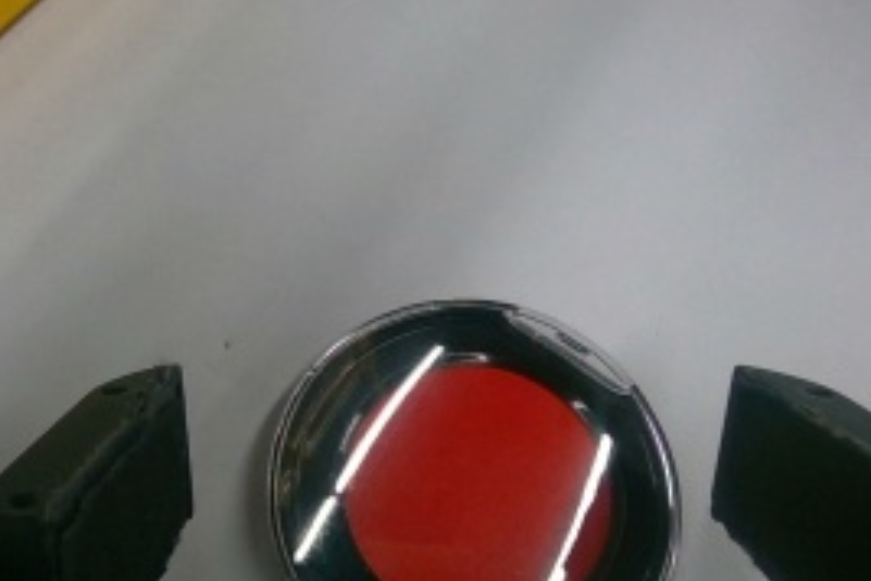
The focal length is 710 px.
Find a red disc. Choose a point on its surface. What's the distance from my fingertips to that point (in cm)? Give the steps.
Where the fingertips would meet: pixel (452, 409), depth: about 11.4 cm
Red disc: pixel (464, 497), depth: about 10.7 cm
Ahead = object depth - fingertip depth = 10.7 - 11.4 = -0.7 cm
Right of the fingertips: about 0.1 cm
Down from the fingertips: about 1.3 cm
Distance = sqrt(ahead^2 + right^2 + down^2) = sqrt((-0.7)^2 + 0.1^2 + 1.3^2) = 1.5 cm
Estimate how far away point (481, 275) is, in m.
0.135
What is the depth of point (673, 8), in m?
0.169
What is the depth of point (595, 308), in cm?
13.3
